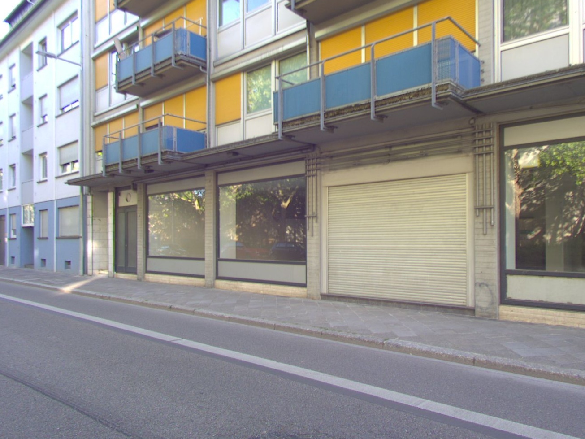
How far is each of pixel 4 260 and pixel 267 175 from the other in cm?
2360

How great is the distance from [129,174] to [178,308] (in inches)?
229

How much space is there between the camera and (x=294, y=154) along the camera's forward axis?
11.0 metres

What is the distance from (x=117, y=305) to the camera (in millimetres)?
11577

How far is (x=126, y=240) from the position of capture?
16.7 m

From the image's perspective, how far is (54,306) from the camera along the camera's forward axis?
1119 centimetres

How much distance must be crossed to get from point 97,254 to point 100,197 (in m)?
2.30

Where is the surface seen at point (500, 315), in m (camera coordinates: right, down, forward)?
(3.63, 1.61, 7.70)

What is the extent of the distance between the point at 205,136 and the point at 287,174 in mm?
3509

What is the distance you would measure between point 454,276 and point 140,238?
37.0 feet

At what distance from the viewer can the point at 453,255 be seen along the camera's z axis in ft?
27.4

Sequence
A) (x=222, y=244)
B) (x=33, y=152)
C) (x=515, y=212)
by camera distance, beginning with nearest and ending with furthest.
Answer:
(x=515, y=212) → (x=222, y=244) → (x=33, y=152)

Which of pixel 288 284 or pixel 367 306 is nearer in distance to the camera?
pixel 367 306

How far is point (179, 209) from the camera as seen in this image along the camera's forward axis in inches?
665

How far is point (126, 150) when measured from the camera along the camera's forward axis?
13841 millimetres

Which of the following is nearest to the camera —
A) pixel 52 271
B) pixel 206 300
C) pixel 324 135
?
pixel 324 135

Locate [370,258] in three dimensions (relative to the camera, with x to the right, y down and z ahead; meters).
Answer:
(1.68, 0.82, 9.57)

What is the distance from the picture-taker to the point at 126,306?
1149 cm

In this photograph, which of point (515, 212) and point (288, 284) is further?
point (288, 284)

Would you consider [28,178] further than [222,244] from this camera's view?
Yes

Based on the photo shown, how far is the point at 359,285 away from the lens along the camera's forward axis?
31.9 feet

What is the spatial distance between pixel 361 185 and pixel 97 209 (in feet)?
43.1

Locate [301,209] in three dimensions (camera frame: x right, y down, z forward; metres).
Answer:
(0.44, -0.47, 22.08)
